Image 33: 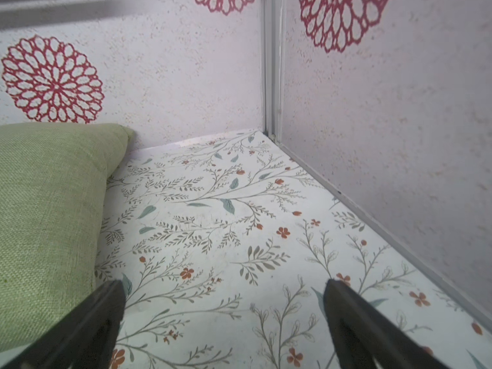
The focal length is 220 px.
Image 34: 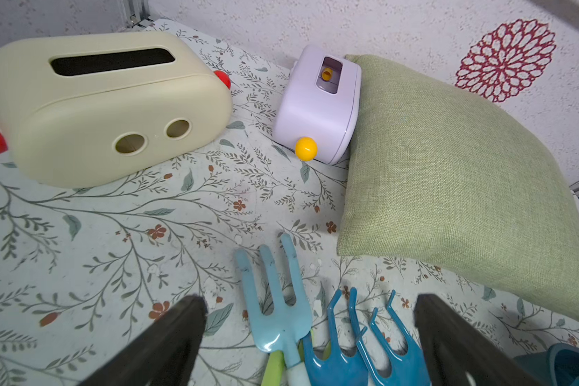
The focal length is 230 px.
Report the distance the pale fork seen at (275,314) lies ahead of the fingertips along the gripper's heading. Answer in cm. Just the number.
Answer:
8.2
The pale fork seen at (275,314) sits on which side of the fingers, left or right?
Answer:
left
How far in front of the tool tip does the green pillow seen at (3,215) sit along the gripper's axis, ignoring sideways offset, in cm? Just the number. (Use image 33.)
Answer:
9.1
